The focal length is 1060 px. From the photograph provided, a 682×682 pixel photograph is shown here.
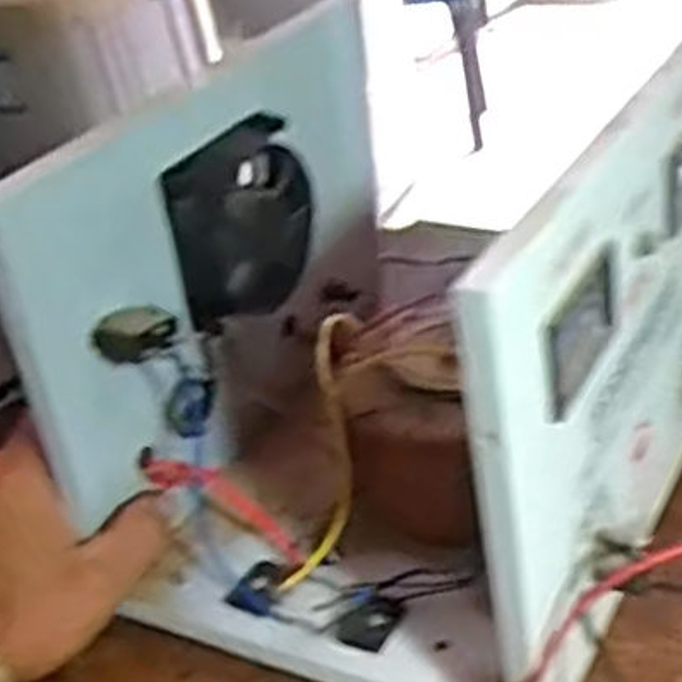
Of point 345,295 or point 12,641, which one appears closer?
point 12,641

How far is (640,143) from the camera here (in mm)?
393

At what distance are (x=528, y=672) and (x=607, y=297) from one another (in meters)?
0.140

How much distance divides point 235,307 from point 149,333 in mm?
68

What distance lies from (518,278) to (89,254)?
0.622 feet

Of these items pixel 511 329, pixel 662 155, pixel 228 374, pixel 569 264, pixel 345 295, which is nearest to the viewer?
pixel 511 329

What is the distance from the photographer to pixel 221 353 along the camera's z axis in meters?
0.533

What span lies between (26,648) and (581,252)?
27.2 centimetres

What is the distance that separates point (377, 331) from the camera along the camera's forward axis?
1.789ft

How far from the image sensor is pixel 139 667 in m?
0.486

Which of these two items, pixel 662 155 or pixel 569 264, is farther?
pixel 662 155

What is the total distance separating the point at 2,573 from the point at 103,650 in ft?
0.241

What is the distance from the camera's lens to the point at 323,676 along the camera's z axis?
45.2 centimetres

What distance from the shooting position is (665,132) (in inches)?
16.42

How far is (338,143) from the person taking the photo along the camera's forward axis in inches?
22.99

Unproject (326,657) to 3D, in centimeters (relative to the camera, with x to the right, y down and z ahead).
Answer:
(-0.6, 13.7, 45.6)

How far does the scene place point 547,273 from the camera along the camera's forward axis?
1.070 ft

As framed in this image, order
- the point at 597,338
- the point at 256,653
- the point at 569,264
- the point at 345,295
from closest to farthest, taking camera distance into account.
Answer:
the point at 569,264 < the point at 597,338 < the point at 256,653 < the point at 345,295

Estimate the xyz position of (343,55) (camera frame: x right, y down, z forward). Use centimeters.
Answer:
(0.3, -14.8, 57.5)

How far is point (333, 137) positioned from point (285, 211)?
0.248 ft

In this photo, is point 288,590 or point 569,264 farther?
point 288,590

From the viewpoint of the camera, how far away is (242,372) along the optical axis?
559 millimetres

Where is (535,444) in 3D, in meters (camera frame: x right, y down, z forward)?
(0.064, 0.034, 0.342)
